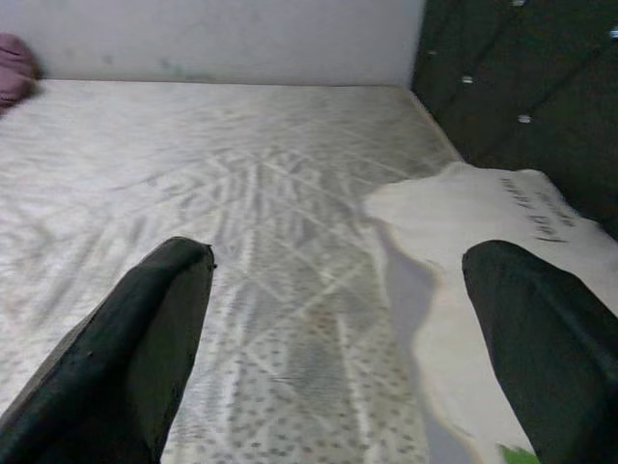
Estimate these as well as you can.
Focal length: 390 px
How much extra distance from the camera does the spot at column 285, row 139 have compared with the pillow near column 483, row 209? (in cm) 47.7 centimetres.
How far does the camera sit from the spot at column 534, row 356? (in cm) 7.7 centimetres.
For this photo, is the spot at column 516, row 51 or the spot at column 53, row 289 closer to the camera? The spot at column 53, row 289.
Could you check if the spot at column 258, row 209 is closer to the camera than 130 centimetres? Yes.
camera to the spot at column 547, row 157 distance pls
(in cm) 65.0 centimetres.
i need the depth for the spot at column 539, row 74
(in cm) 66.7 centimetres.
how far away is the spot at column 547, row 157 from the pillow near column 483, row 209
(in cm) 23.4 centimetres.
